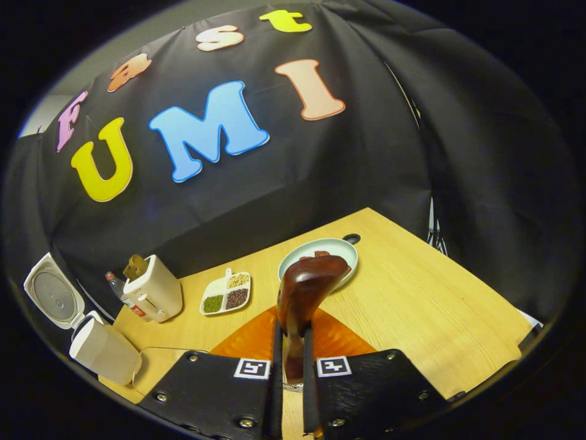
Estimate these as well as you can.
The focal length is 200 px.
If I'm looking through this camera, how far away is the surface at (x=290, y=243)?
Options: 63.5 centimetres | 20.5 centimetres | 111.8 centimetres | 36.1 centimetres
63.5 centimetres
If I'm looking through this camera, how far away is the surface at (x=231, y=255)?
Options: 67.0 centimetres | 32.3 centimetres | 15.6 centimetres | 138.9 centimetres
67.0 centimetres
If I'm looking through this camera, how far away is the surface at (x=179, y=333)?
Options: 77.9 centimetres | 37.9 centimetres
37.9 centimetres
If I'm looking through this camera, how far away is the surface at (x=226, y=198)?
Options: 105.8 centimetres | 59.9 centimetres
59.9 centimetres
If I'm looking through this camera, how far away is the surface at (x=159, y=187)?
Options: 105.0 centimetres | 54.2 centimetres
54.2 centimetres
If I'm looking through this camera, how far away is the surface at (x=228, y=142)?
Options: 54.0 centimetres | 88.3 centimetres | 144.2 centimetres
54.0 centimetres
